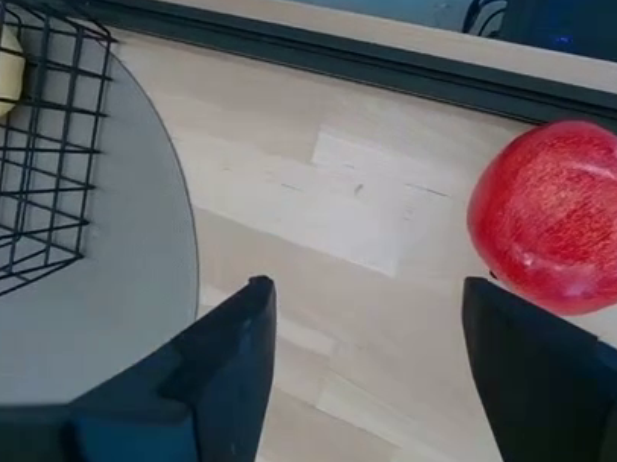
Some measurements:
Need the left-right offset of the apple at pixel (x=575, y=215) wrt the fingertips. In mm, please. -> right: 81
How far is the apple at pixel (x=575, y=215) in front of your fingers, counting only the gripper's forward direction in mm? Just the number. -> 75
